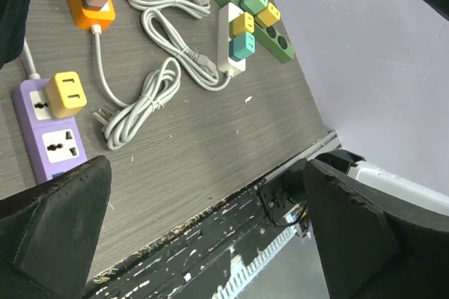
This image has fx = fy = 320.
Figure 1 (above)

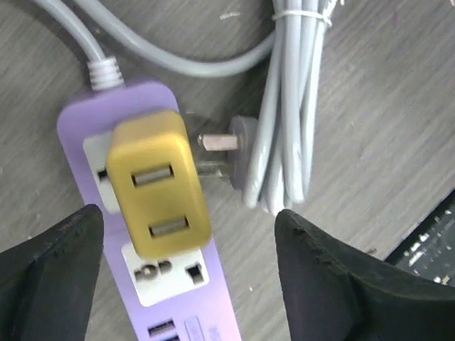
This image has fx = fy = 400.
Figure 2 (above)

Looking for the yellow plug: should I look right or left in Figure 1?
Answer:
left
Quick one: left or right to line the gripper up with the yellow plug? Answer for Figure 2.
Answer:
left
